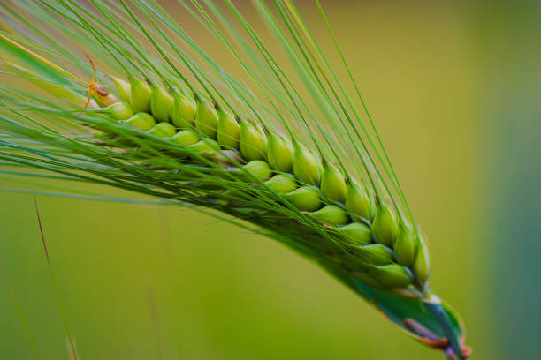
The physical length of the spikelet row near [284, 177] comes to roughly 2.5 inches.
The camera sees the spikelet row near [284, 177] at a depth of 3.1 inches.
The width of the spikelet row near [284, 177] is 0.4 inches.
